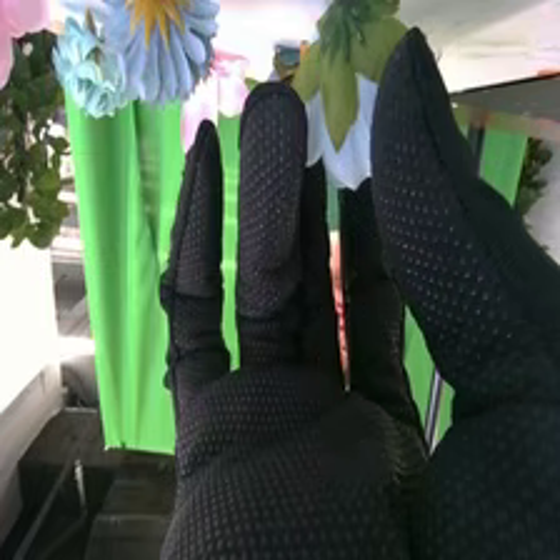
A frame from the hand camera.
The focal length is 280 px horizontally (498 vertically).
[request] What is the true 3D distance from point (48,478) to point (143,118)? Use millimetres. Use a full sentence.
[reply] Between point (48,478) and point (143,118), the distance is 2393 mm.
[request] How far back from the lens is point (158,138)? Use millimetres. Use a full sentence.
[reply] From the lens, point (158,138) is about 1197 mm away.
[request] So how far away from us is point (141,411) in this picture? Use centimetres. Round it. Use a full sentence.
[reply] Relative to the camera, point (141,411) sits at a depth of 134 cm.
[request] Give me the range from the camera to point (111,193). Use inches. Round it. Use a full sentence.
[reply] The range from the camera to point (111,193) is 46 in.
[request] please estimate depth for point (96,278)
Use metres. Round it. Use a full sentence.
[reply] Looking through the camera, point (96,278) is about 1.20 m away.
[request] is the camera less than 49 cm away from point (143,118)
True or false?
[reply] False.
